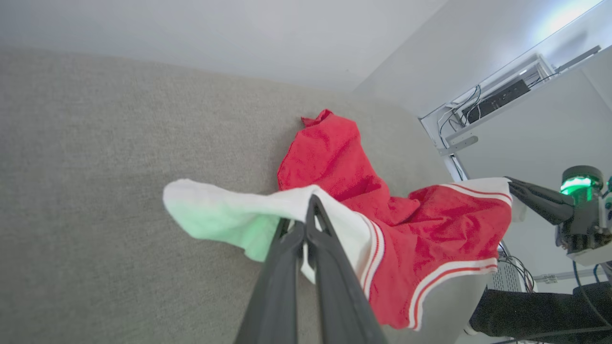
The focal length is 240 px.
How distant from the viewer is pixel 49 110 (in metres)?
0.189

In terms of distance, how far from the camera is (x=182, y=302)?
18.3 cm

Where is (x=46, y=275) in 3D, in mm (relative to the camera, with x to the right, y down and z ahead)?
(-172, 73, 147)

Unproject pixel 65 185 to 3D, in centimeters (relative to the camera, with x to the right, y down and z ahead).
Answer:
(-18.4, 1.4, 17.4)

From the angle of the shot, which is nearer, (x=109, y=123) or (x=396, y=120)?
(x=109, y=123)

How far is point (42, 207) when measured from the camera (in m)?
0.161

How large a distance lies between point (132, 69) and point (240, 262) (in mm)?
233

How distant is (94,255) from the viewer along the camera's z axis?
0.166 meters

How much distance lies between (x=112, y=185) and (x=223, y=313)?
14.0 cm

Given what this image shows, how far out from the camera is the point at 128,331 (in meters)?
0.158

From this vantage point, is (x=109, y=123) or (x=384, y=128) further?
(x=384, y=128)

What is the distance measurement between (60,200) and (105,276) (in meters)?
0.067

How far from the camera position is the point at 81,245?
6.46 inches

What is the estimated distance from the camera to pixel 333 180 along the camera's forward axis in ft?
1.007

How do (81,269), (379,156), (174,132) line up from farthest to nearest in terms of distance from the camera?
1. (379,156)
2. (174,132)
3. (81,269)

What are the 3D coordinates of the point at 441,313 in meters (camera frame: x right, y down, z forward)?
(0.217, 0.235, 0.368)

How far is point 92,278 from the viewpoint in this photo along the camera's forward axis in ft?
0.524

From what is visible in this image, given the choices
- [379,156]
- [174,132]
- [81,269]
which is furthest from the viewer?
[379,156]

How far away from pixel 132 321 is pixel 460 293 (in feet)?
1.601

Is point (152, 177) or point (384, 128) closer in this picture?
point (152, 177)

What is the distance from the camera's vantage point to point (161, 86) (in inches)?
10.14

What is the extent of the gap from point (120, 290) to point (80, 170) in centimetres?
10.0

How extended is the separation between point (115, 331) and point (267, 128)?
240mm
